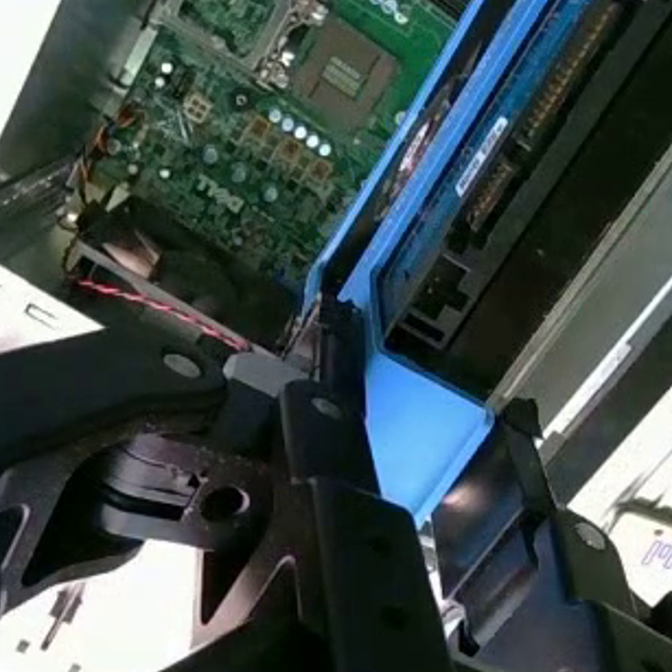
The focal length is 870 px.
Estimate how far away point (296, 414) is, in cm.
11.1
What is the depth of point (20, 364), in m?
0.09
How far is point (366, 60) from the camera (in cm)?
42.1
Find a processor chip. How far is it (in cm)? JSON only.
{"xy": [344, 75], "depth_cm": 42.5}
